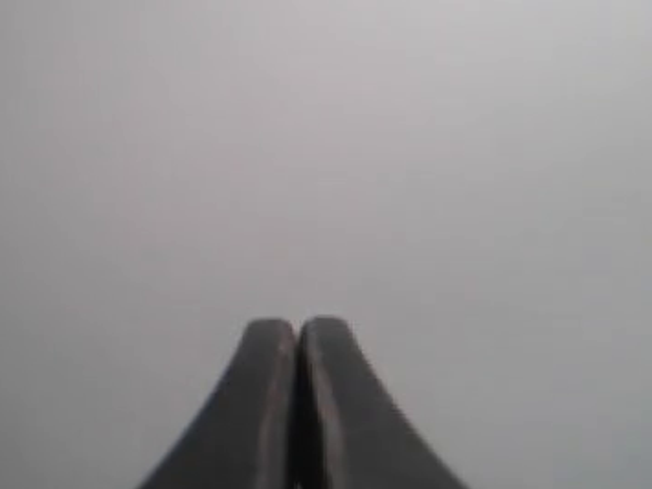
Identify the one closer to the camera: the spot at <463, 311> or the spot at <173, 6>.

spot at <173, 6>

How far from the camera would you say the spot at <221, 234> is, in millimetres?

845

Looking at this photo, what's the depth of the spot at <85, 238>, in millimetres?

836

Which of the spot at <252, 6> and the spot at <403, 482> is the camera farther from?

spot at <252, 6>

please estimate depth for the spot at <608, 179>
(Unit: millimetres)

826

